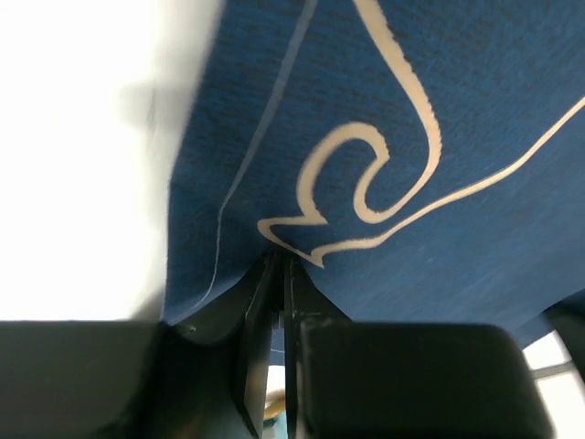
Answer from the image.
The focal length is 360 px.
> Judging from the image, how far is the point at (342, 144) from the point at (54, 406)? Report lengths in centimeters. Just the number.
9
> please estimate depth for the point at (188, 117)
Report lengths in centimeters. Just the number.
9
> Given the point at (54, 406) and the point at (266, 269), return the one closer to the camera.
point at (54, 406)
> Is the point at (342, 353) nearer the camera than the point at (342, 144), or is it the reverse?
point at (342, 353)
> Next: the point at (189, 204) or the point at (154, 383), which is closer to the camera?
point at (154, 383)
